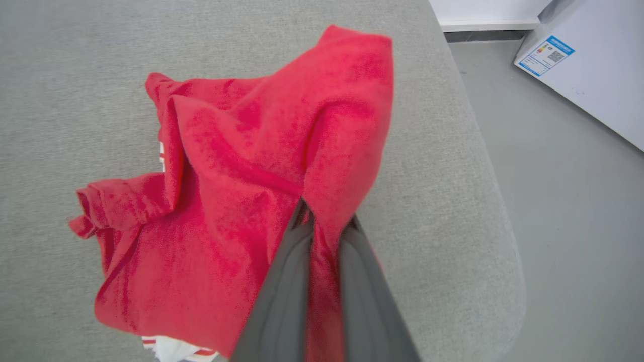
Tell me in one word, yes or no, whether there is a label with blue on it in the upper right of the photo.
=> Yes
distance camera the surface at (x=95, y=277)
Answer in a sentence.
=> The camera is 17.8 centimetres from the surface at (x=95, y=277).
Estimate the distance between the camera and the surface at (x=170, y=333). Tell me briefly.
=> 13.8 centimetres or so.
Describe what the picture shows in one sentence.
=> A gripper is pinching a crumpled piece of red fabric over a grey surface with a rounded corner, with part of a white object bearing a label in the upper right.
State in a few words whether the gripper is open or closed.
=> Closed on the fabric
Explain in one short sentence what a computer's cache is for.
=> A cache keeps frequently used data close at hand so it can be accessed faster.
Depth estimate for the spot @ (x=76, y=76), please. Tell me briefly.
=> 21.5 centimetres, roughly.
